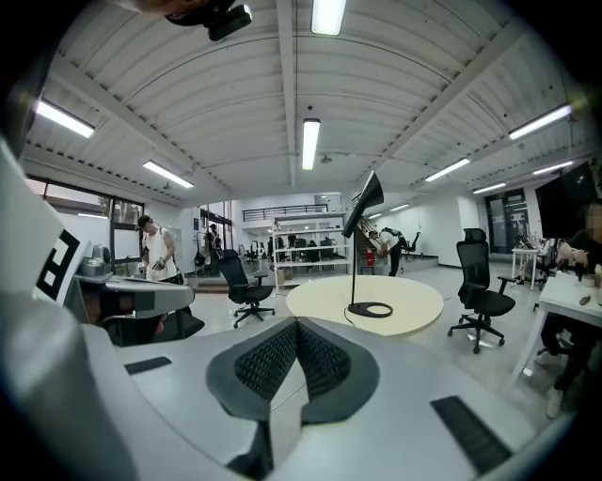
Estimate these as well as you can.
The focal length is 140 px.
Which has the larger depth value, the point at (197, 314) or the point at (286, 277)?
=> the point at (286, 277)
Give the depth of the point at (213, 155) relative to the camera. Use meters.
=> 2.18 m
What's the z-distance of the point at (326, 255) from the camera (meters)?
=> 4.29 m
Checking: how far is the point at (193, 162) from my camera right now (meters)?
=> 2.19 m
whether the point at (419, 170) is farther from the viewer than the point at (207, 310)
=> yep
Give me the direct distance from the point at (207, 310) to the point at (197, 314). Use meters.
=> 0.22 m
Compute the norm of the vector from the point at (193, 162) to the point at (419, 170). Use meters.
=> 5.37 m
